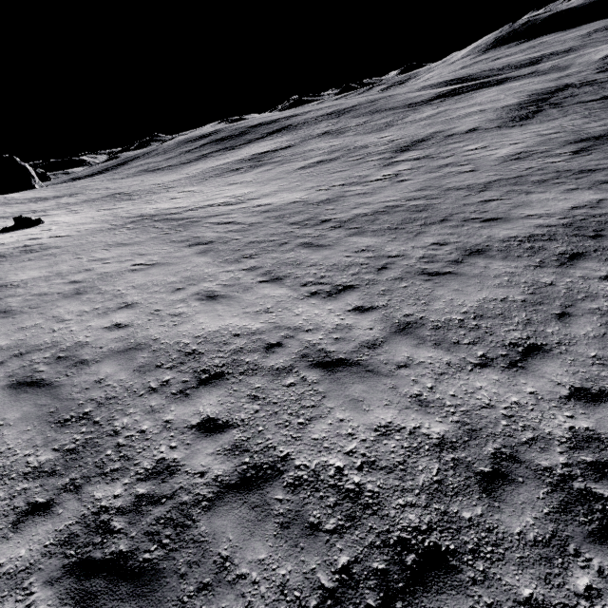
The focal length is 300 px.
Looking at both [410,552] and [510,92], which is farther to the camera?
[510,92]

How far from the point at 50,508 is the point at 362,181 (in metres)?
18.2

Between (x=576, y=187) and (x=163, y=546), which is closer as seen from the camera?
(x=163, y=546)

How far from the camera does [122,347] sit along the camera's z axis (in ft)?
21.8

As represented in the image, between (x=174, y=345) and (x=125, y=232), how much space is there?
474 inches

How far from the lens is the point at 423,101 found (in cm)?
4534

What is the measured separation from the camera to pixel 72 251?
13289mm

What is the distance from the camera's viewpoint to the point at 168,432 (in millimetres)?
4805

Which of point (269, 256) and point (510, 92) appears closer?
point (269, 256)

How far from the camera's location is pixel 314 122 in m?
55.2

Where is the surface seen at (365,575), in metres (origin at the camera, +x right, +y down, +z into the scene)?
(0.64, 2.85, 3.20)

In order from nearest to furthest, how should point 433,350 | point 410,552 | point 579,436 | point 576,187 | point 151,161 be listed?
point 410,552, point 579,436, point 433,350, point 576,187, point 151,161

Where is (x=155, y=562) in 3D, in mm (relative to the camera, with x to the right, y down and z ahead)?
(-1674, 2914, 3422)

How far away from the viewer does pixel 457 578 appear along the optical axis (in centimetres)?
312

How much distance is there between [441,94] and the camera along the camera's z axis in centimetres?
4606

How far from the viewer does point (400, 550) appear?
334 centimetres

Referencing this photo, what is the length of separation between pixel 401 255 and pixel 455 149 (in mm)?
15059

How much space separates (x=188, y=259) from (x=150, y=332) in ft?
15.0

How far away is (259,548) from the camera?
11.3 ft

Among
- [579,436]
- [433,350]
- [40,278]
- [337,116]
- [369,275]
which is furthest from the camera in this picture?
[337,116]

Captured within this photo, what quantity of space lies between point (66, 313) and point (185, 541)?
7.20m

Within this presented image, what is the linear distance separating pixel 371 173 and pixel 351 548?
64.0ft

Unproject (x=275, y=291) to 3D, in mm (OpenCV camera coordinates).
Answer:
(-773, -354, 8383)
